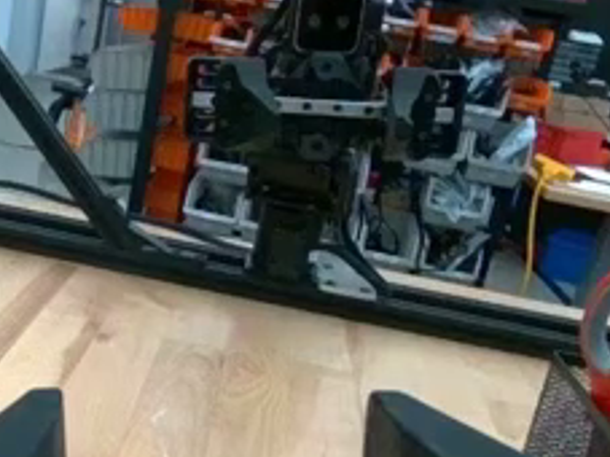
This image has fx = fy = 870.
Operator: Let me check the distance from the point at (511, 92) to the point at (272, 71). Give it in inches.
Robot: That's roughly 72.0 inches.
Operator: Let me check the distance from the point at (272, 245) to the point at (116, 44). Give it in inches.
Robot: That's roughly 84.0 inches.
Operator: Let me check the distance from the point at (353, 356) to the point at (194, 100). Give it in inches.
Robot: That's roughly 9.1 inches.
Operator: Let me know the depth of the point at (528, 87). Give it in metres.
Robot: Its depth is about 2.378 metres.
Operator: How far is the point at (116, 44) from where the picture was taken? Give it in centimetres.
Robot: 272.4 centimetres or so.
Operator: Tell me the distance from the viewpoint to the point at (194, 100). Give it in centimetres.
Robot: Roughly 59.8 centimetres from the viewpoint.
